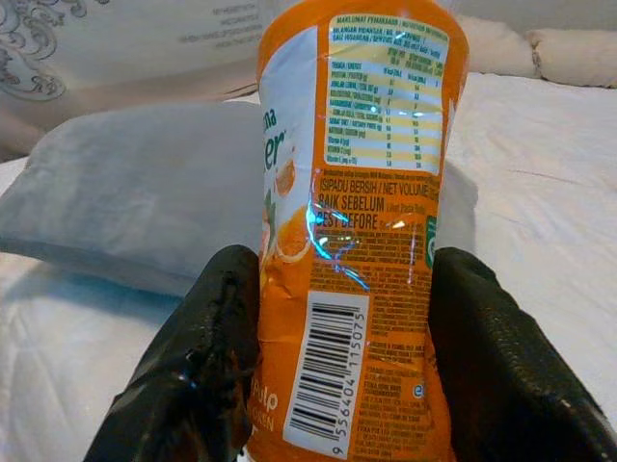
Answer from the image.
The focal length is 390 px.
Going by depth from the camera, is the surface at column 433, row 422 the nearer one relative to the surface at column 43, row 186? Return a boolean. Answer: true
What's the depth of the surface at column 432, row 421 in this frame? Answer: 7.0 centimetres
Can you estimate how far the surface at column 309, row 247 is from the surface at column 156, row 166? Answer: 25.3 centimetres
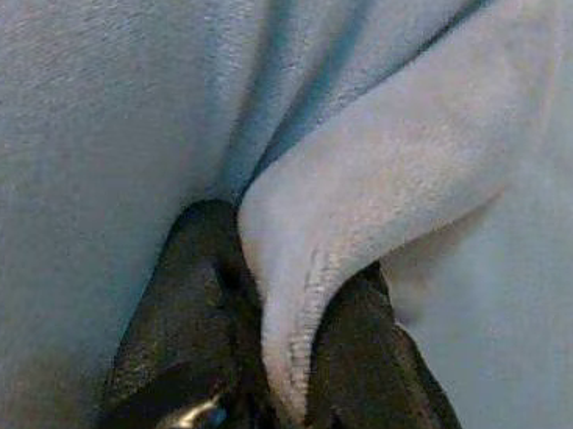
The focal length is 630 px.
What's the depth of the surface at column 494, row 77 in this frame? Answer: 10.0 centimetres
Can you estimate how far the surface at column 183, row 198 is from the surface at column 16, row 125? Answer: 2.7 centimetres
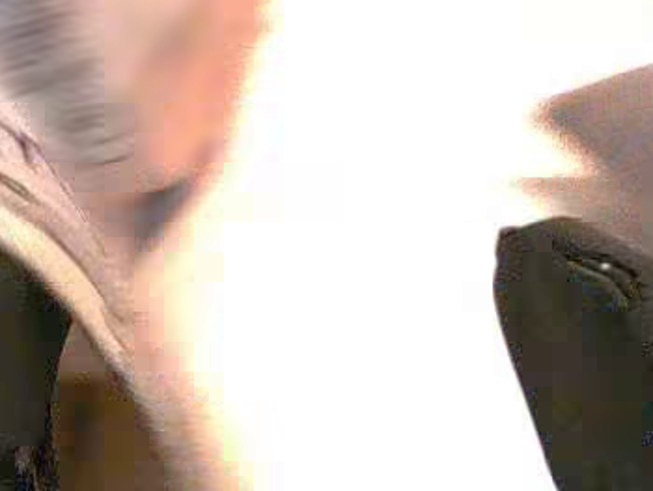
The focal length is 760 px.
What's the depth of the surface at column 439, row 256 in this frame? Answer: 44.7 centimetres
Can you estimate how far the surface at column 344, row 478 is from the surface at column 443, row 234? Answer: 17.7 centimetres
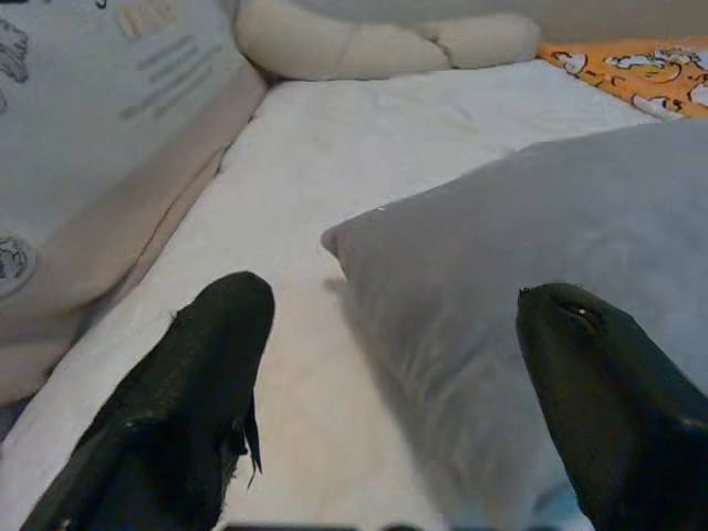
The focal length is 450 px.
What's the depth of the surface at column 228, row 315 in this frame? Answer: 8.0 centimetres
Can you estimate how far the surface at column 587, row 210 is from the surface at column 568, row 212? Answer: 1.1 centimetres
